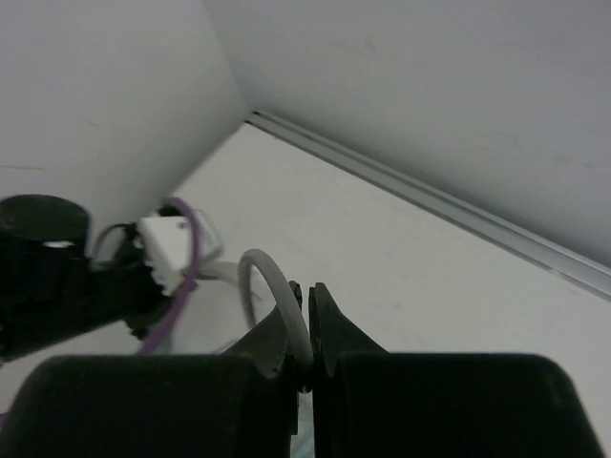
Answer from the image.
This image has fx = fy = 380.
How far off is pixel x=376, y=317 from whoever took this picture? -> Pixel x=376, y=317 sits about 21.1 inches away.
Depth estimate for pixel x=326, y=70, please. -> It's 24.4 inches away.
Which one's further back, pixel x=242, y=164 or pixel x=586, y=121? -> I think pixel x=242, y=164.
I'd like the distance from the camera to pixel x=169, y=166. -> Approximately 32.2 inches.
Is pixel x=225, y=148 less than 70 inches away from where the picture was taken? Reply YES or NO. -> YES.
What's the distance to pixel x=547, y=21 from the camera position? -> Somewhere near 14.2 inches.
